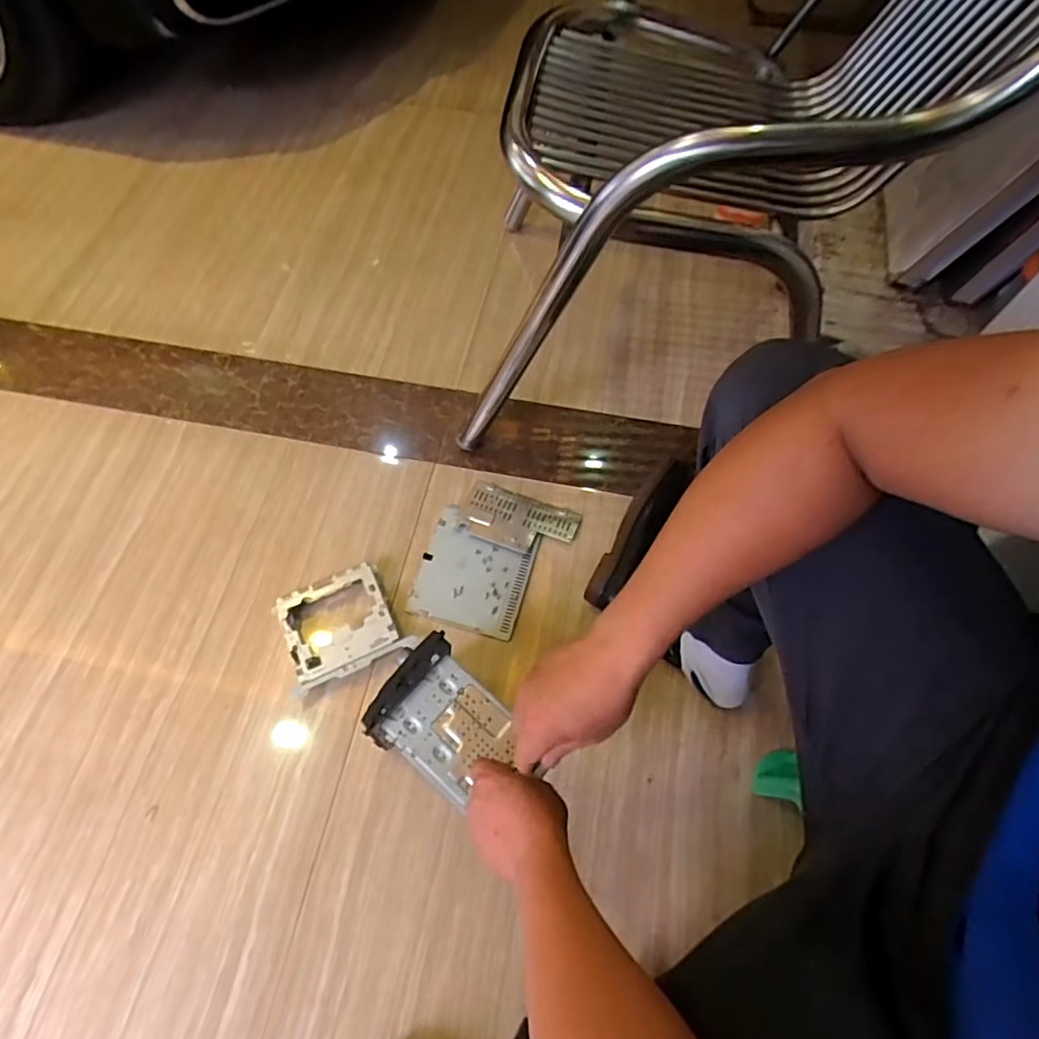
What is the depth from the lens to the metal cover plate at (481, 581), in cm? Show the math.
Opposite edges: (458, 506), (423, 618)
True size across the line of sight ≈ 17.1 cm
Size in pixels = √((458 - 423)² + (618 - 506)²) = 117 px
Focal length ≈ 600 px
Depth = focal length × true size / size in pixels = 600 × 17.1 / 117 = 87.7 cm
